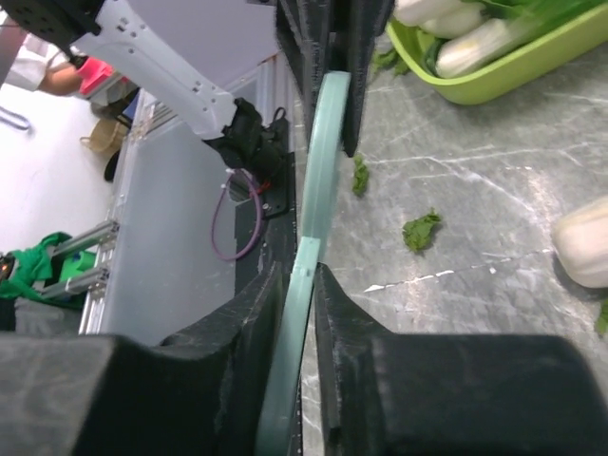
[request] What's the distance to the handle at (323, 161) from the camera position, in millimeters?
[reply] 145
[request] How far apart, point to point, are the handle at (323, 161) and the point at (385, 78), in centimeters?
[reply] 51.9
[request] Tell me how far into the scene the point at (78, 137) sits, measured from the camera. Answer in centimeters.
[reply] 245.5
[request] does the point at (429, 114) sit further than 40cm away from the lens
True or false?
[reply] True.
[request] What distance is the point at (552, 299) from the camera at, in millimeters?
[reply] 367
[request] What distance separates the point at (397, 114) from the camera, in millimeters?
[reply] 562
